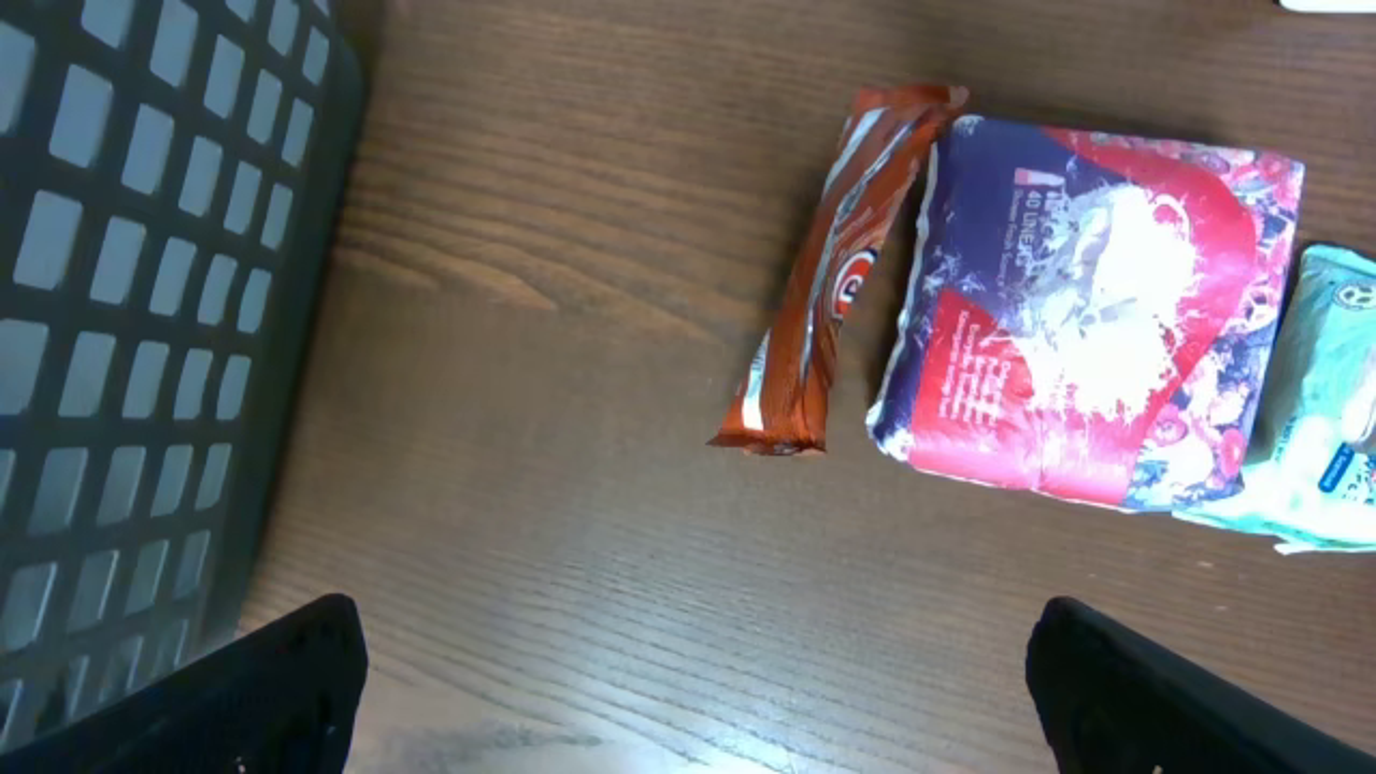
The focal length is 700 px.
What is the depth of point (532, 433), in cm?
32.4
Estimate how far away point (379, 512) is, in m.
0.330
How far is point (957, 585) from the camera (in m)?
0.295
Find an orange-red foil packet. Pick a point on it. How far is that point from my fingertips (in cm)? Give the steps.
Where the fingertips would meet: pixel (688, 636), depth ≈ 9.5 cm
Orange-red foil packet: pixel (899, 117), depth ≈ 28.6 cm
Ahead = object depth - fingertip depth = 28.6 - 9.5 = 19.1 cm
Right of the fingertips ≈ 8.5 cm
Down from the fingertips ≈ -14.6 cm
Distance = √(ahead² + right² + down²) = √(19.1² + 8.5² + (-14.6)²) = 25.5 cm
